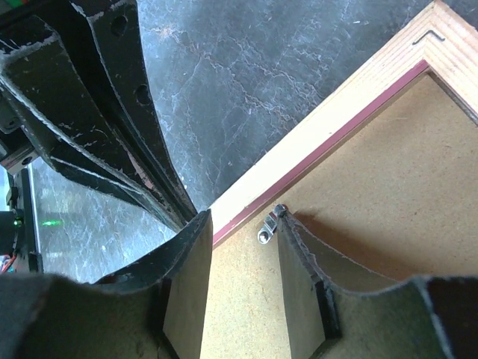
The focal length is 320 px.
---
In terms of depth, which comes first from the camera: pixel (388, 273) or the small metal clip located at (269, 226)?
Pixel (388, 273)
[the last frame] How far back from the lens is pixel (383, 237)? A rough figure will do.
13 cm
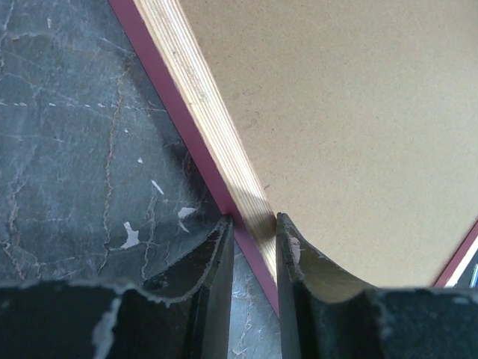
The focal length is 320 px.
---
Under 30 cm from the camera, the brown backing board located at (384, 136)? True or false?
True
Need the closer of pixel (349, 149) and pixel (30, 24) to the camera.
Pixel (30, 24)
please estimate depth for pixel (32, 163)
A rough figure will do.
11 cm
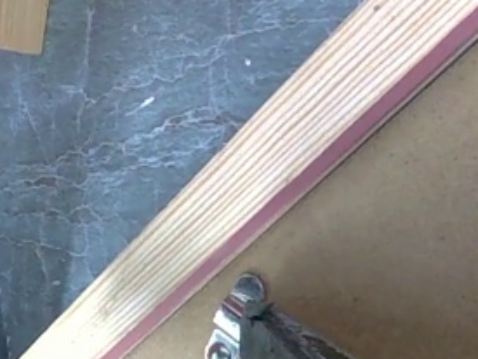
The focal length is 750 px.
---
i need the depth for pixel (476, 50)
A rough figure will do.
14 cm
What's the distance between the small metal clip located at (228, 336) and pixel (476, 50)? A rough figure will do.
7 cm
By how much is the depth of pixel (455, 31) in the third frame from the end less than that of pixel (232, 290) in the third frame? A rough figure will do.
5 cm
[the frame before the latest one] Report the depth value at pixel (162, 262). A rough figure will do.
14 cm
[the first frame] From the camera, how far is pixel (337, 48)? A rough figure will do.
16 cm
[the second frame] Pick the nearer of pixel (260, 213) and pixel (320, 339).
Pixel (320, 339)
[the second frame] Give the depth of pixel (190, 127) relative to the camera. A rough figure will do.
12 cm
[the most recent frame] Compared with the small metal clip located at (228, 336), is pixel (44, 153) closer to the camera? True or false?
False
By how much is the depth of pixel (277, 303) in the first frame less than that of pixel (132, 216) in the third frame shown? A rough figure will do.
3 cm
